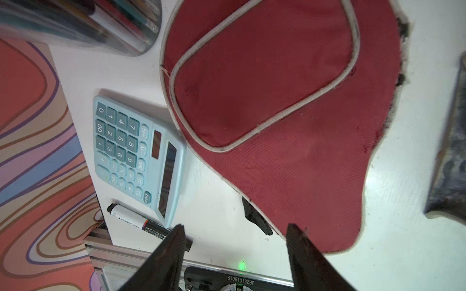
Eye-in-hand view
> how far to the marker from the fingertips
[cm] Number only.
24.1
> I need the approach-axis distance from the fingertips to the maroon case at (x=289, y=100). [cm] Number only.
10.0
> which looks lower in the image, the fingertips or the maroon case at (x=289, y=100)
the fingertips
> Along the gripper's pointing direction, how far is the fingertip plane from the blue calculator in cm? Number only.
11.5
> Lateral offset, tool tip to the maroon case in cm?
right by 5.6
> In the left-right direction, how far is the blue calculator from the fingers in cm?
left by 12.4
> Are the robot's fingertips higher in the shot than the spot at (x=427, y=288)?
yes
